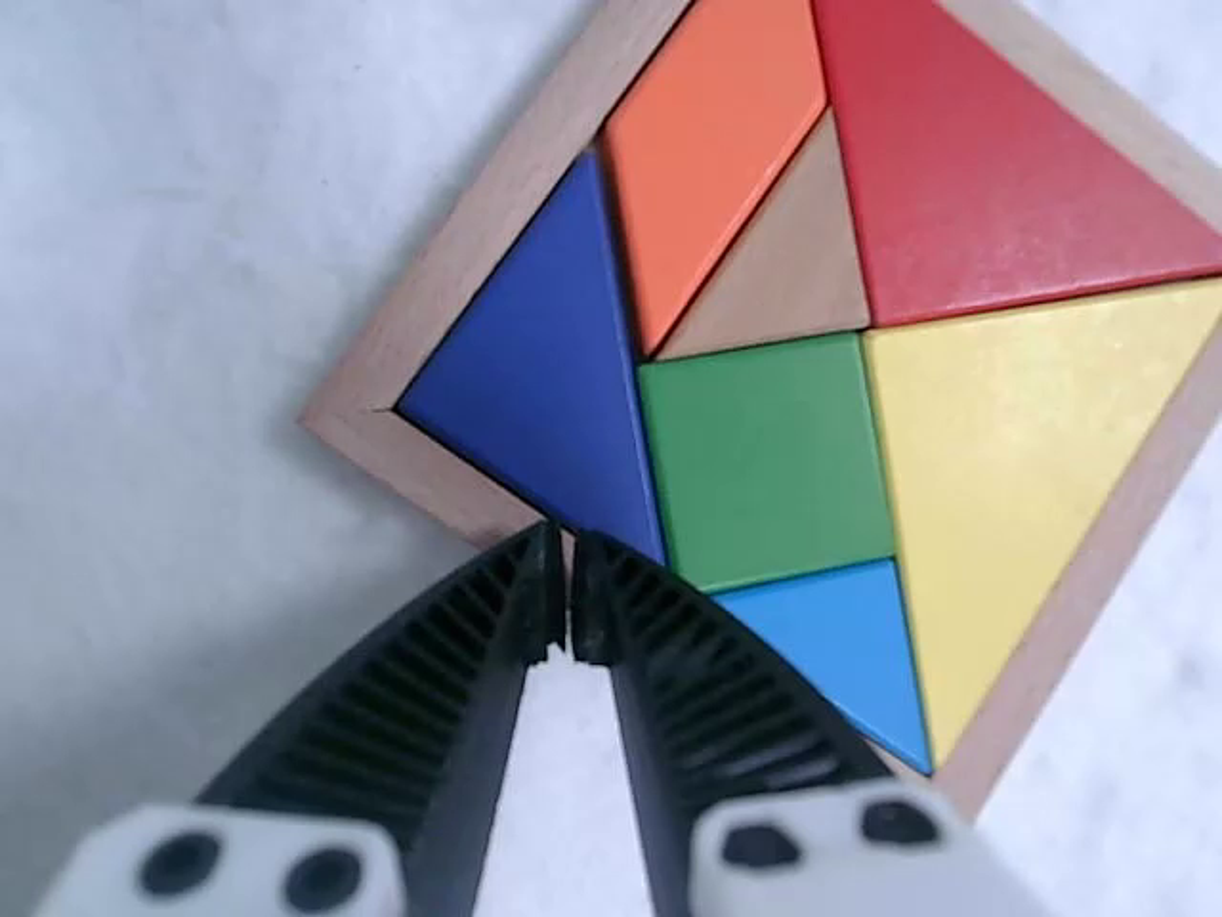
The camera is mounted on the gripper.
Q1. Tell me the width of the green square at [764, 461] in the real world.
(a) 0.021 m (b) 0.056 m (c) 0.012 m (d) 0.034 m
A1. d

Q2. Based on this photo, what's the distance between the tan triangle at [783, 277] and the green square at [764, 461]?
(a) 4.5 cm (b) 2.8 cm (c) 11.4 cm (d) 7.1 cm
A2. b

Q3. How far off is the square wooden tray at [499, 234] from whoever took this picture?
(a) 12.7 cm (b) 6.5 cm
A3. a

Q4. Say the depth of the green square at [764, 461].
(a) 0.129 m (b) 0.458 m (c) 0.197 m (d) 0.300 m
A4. a

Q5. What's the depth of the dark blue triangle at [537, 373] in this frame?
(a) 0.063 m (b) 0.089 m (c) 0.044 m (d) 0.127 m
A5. d

